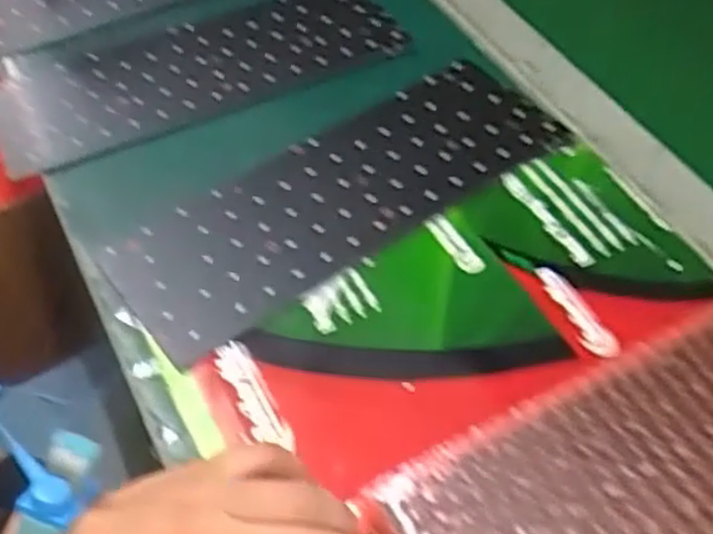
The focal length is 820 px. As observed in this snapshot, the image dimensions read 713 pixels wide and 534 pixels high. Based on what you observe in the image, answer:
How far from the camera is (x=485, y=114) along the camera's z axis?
1.764ft

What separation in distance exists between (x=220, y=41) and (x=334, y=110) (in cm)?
10.0

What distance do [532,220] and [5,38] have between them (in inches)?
14.82

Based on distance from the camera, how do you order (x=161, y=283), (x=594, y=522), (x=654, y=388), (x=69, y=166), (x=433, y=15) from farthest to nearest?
1. (x=433, y=15)
2. (x=69, y=166)
3. (x=161, y=283)
4. (x=654, y=388)
5. (x=594, y=522)

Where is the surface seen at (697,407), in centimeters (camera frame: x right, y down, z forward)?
(14.8, 6.2, 38.8)

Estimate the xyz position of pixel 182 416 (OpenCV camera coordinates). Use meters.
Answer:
(-0.085, 0.074, 0.396)

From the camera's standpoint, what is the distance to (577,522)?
34.8 cm

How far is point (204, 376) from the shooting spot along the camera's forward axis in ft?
1.33

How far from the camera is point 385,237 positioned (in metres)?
0.47

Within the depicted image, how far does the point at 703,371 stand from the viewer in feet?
1.31

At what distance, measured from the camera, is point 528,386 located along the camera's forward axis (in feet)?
1.32

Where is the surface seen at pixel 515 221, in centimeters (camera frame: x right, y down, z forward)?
(8.8, -2.6, 48.4)

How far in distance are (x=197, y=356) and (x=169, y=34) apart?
26.6 centimetres

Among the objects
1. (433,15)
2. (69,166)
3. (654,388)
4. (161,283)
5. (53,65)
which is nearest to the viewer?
(654,388)

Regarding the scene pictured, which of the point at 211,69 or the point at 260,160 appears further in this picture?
the point at 211,69

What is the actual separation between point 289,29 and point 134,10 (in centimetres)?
11.8

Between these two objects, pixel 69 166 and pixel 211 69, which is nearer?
pixel 69 166

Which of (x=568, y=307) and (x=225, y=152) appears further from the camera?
(x=225, y=152)

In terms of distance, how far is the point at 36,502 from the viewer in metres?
0.31

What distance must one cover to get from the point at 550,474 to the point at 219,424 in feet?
0.50

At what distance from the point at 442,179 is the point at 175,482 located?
0.815 feet

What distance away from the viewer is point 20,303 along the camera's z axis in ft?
2.14

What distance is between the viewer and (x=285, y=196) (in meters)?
0.48
